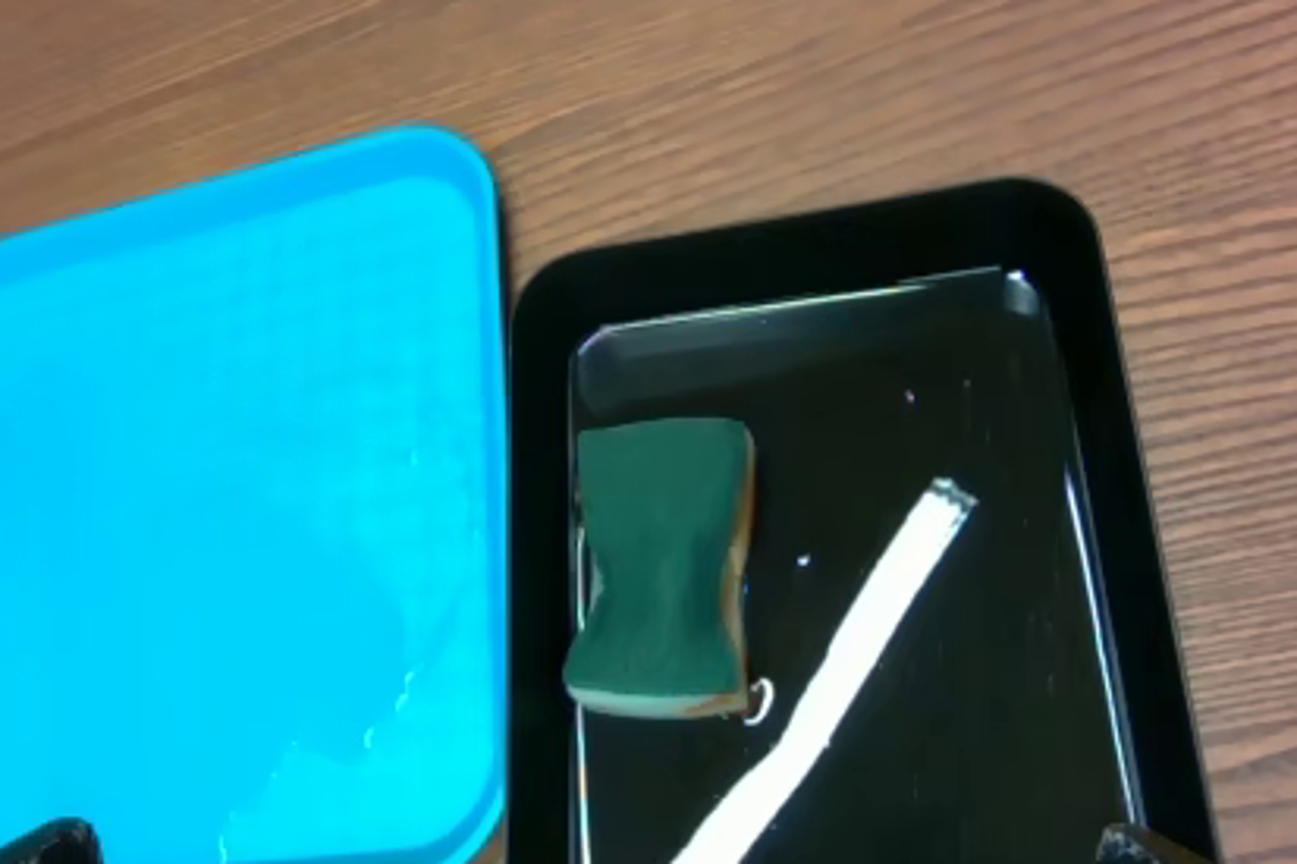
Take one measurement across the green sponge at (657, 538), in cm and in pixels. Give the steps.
Physical size: about 9.5 cm
Edges: (655, 718), (660, 419)
Size in the image = sqrt((660 - 655)^2 + (718 - 419)^2) = 299 px
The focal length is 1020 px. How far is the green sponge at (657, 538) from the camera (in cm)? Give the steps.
Distance from the camera = focal length * physical size / size in the image = 1020 * 9.5 / 299 = 32.4 cm
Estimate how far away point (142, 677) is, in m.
0.398
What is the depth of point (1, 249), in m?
0.482
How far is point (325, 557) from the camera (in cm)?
39.1
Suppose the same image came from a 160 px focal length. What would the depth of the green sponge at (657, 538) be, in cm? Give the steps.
Distance from the camera = focal length * physical size / size in the image = 160 * 9.5 / 299 = 5.1 cm
